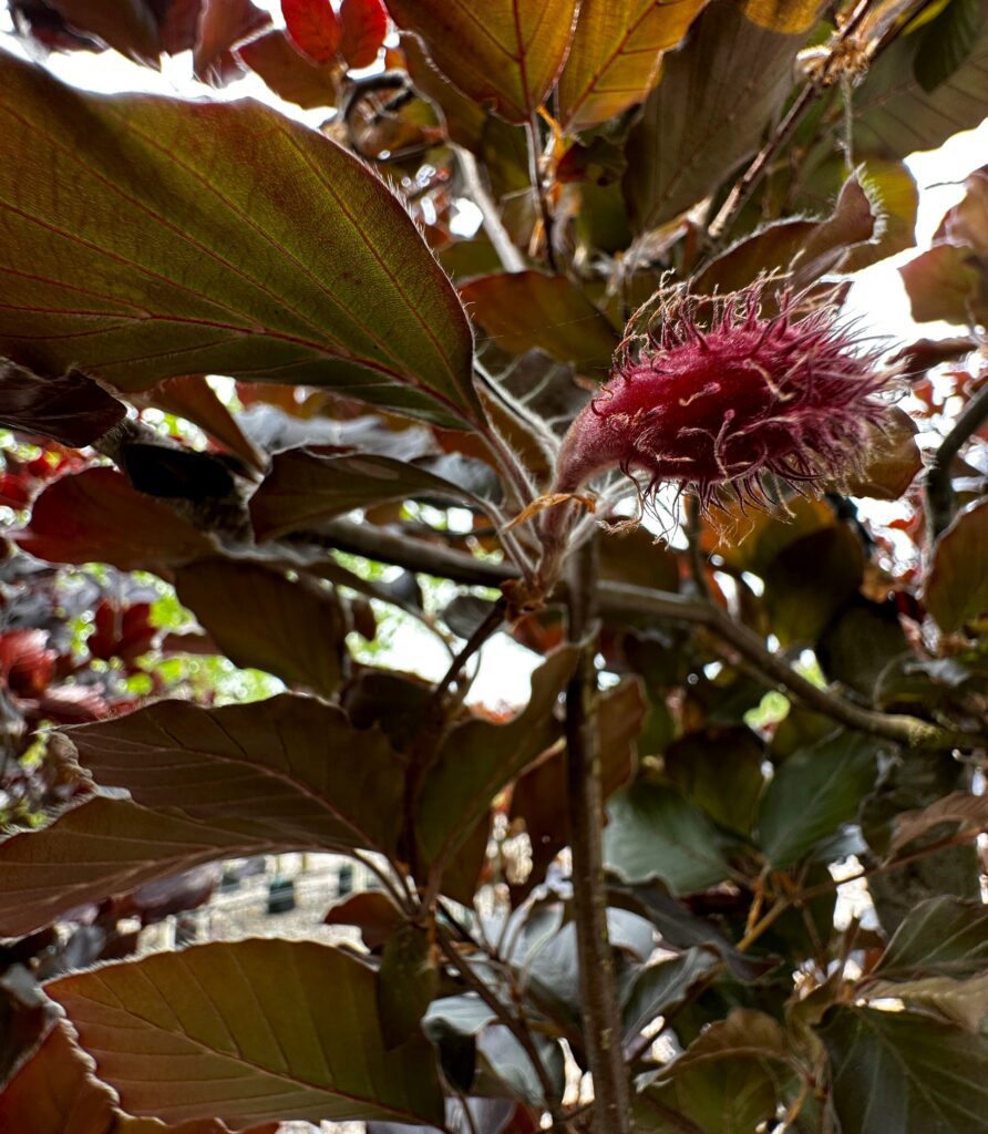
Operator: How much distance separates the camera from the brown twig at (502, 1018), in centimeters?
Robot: Approximately 16.0cm.
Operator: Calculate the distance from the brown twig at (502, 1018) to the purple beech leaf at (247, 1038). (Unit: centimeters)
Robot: Best guess: 3.5cm.
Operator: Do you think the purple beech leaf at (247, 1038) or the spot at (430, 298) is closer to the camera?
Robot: The nearer one is the spot at (430, 298).
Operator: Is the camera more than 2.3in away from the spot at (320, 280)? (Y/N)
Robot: Y.
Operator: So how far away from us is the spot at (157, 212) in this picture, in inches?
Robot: 4.3in.
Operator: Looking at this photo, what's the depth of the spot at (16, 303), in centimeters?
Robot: Around 11.2cm.
